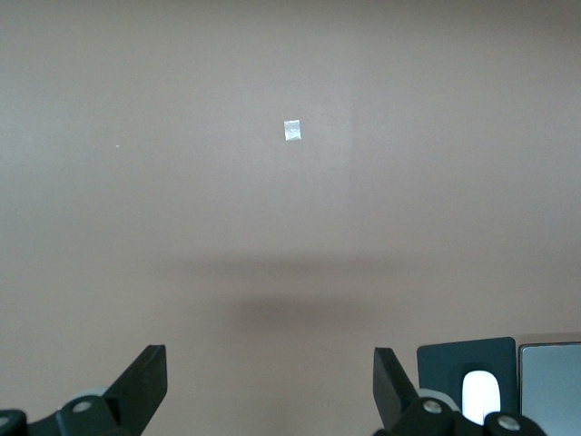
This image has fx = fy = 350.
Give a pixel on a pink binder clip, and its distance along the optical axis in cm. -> I can't tell, because I don't see any pink binder clip.
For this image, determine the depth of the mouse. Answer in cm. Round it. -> Its depth is about 57 cm.
